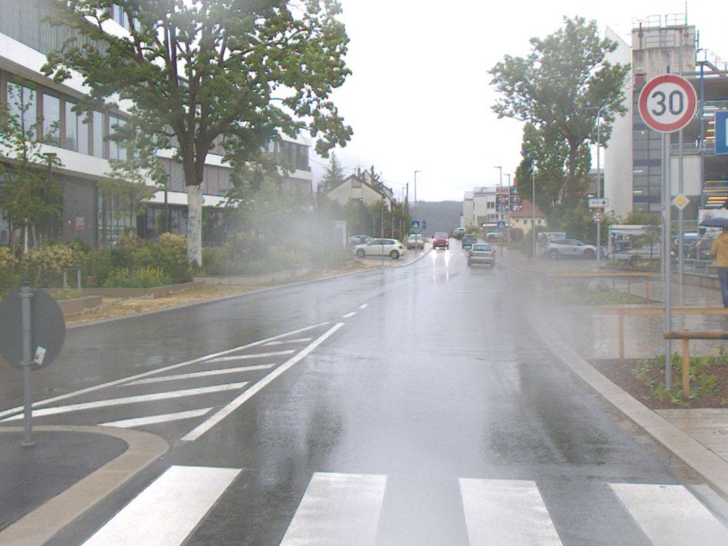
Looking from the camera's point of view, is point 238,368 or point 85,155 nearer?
point 238,368

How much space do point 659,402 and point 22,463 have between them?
21.4 ft

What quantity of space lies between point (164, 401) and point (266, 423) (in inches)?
59.0

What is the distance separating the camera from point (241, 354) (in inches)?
567

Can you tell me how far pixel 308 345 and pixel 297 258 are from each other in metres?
33.3

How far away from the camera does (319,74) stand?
35203 millimetres

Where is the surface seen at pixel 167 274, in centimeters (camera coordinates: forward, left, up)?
(2956, 540, -4)

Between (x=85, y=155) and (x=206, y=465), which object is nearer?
(x=206, y=465)

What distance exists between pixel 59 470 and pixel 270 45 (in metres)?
30.0

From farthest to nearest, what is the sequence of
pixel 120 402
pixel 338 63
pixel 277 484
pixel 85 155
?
pixel 85 155 > pixel 338 63 > pixel 120 402 > pixel 277 484

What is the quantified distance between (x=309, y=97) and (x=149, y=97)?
6340mm

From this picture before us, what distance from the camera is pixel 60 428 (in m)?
8.05

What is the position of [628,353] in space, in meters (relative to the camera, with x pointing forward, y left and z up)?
(14.51, -3.48, -1.02)

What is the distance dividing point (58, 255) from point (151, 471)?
76.4 ft

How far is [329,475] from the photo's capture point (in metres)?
7.06

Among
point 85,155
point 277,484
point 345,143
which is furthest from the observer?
point 85,155

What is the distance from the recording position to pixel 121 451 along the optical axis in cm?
752

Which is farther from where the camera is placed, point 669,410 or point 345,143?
point 345,143

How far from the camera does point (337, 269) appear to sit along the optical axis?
48077 mm

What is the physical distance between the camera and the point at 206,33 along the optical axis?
122 feet

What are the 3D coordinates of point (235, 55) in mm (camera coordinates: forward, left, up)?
(36434, 4369, 7012)

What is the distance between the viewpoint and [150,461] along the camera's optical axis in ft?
23.6

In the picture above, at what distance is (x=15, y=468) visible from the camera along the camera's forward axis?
6.78m
